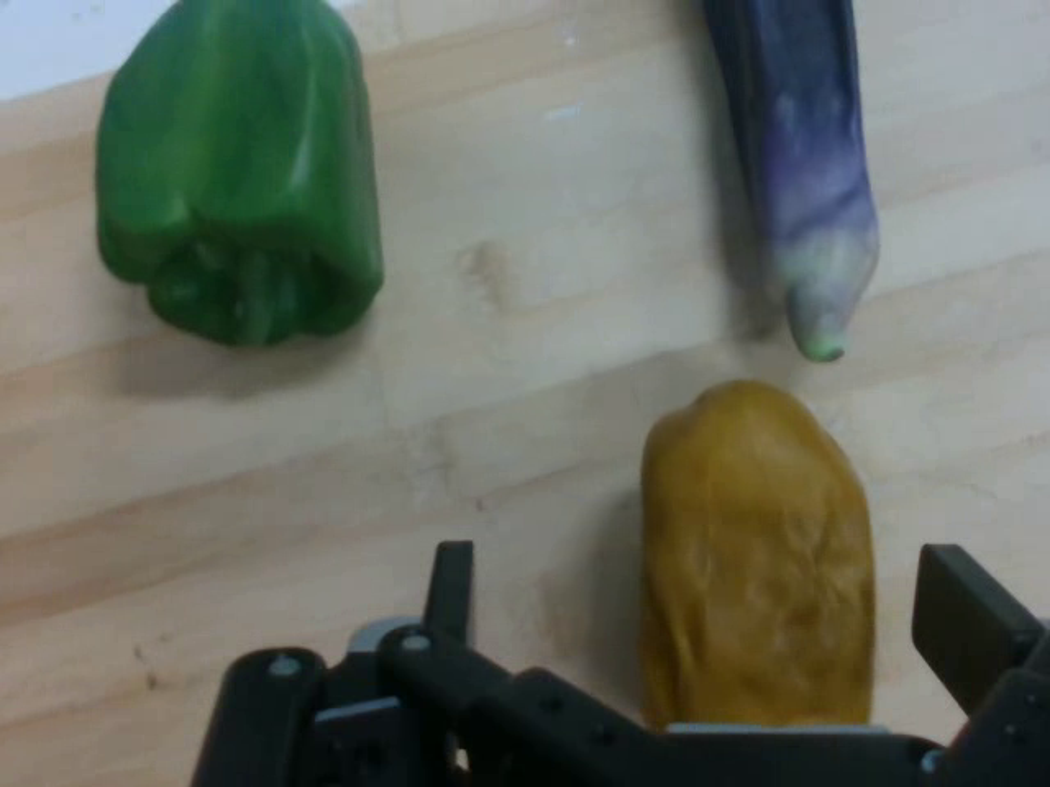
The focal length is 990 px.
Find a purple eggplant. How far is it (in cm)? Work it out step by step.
Pixel: (796, 148)
Edge pixels: (747, 184), (864, 161)
Apparent size = sqrt((864 - 747)^2 + (184 - 161)^2) = 119 px
Actual size ≈ 3.0 cm
Distance = focal length * actual size / apparent size = 990 * 3.0 / 119 = 25.0 cm
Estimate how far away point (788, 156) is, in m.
0.257
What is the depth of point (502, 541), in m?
0.262
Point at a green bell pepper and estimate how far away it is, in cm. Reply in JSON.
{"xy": [238, 172], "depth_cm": 23.0}
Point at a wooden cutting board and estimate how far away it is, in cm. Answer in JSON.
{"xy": [493, 427], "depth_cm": 27.1}
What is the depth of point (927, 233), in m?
0.279
